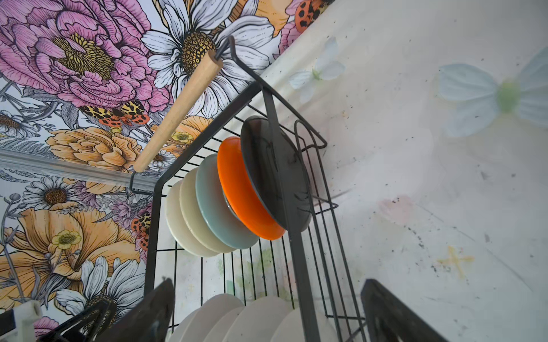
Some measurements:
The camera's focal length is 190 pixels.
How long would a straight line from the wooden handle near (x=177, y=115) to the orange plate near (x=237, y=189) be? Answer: As the crow flies, the wooden handle near (x=177, y=115) to the orange plate near (x=237, y=189) is 4.8 inches.
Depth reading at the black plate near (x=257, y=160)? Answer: The black plate near (x=257, y=160) has a depth from the camera of 7.8 inches.
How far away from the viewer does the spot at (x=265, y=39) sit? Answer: The camera is separated from the spot at (x=265, y=39) by 16.1 inches.
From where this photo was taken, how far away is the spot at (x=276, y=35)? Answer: As far as I can tell, the spot at (x=276, y=35) is 16.0 inches from the camera.
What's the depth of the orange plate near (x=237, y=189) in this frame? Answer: The orange plate near (x=237, y=189) has a depth from the camera of 8.0 inches.
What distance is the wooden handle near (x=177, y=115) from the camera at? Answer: The wooden handle near (x=177, y=115) appears at a camera distance of 9.4 inches.
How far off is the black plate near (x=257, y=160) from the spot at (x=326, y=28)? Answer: The actual distance between the spot at (x=326, y=28) and the black plate near (x=257, y=160) is close to 12.1 inches.
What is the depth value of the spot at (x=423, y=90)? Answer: The spot at (x=423, y=90) has a depth from the camera of 8.9 inches.
